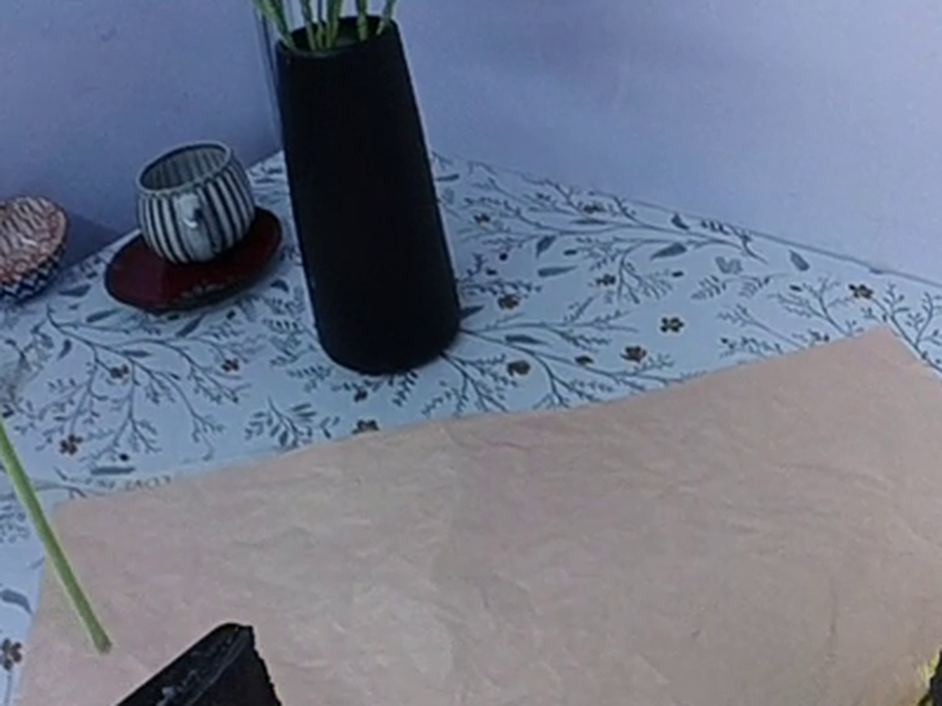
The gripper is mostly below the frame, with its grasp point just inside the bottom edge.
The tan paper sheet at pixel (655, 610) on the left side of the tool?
Nope.

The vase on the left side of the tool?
Yep.

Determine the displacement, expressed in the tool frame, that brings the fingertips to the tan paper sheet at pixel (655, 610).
Go 2.8 cm right, 20.6 cm down and 18.3 cm forward.

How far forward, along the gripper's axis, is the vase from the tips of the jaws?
Close to 35.1 cm.

